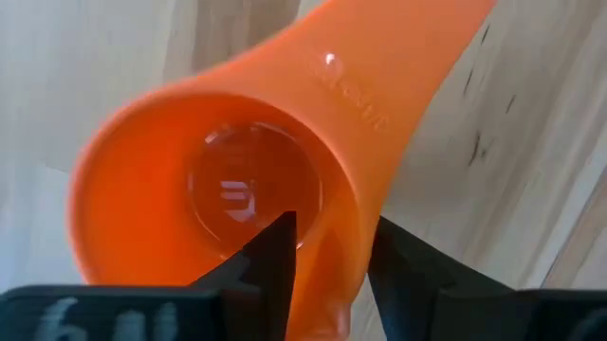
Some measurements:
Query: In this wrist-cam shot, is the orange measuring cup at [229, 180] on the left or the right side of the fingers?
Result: That's left.
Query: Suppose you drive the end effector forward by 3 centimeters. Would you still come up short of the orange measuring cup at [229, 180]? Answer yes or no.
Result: no
